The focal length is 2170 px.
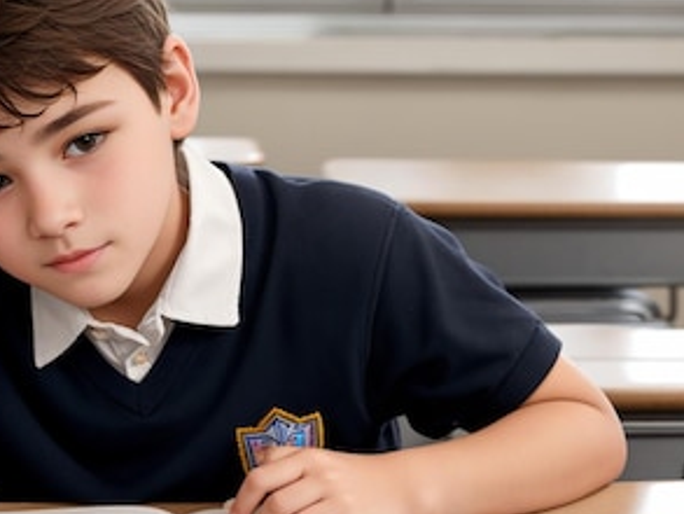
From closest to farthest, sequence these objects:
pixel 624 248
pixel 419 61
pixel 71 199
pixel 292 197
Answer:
pixel 71 199 < pixel 292 197 < pixel 624 248 < pixel 419 61

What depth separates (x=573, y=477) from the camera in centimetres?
156

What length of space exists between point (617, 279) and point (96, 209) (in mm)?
2178

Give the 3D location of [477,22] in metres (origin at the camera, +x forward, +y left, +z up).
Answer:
(5.03, -0.31, 0.54)

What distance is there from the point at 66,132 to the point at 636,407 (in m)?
0.97

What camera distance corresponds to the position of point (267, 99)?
484 cm

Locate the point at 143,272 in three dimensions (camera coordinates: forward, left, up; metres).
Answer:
(1.64, 0.15, -0.01)

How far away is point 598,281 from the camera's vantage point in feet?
11.6

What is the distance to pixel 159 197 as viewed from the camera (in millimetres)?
1513

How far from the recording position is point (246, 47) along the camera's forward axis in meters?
4.82

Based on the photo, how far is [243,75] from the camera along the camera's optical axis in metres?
4.85

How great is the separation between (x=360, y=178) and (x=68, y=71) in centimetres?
242

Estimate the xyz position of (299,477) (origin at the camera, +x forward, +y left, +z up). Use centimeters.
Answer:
(140, 3, -14)

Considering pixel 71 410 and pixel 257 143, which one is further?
pixel 257 143

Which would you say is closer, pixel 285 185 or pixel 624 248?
pixel 285 185

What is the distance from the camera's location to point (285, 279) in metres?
1.65

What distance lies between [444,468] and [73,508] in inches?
10.1

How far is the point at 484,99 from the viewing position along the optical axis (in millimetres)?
4865

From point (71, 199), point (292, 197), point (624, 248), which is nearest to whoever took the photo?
point (71, 199)

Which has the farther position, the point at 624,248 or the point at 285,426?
the point at 624,248

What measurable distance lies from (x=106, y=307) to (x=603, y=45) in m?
3.31

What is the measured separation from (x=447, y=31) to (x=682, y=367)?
269 centimetres

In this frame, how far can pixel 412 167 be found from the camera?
407 centimetres
